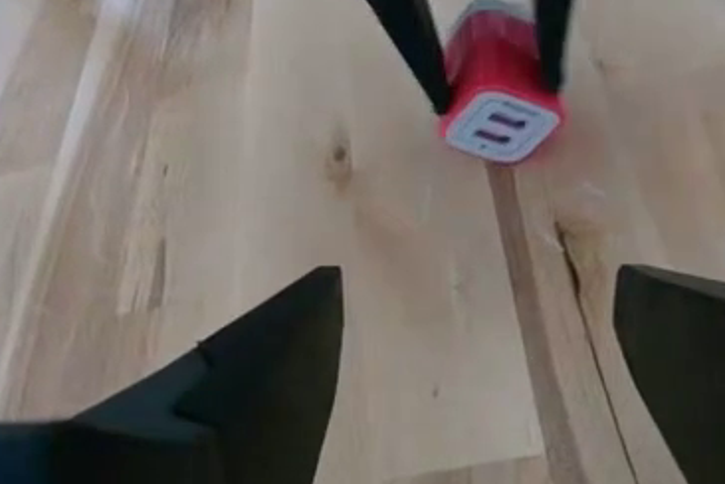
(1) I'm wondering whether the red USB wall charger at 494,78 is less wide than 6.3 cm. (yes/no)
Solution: yes
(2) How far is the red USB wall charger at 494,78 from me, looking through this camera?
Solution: About 18.5 cm from the camera.
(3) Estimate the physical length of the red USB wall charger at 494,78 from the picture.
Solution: I make the red USB wall charger at 494,78 about 4.9 cm.
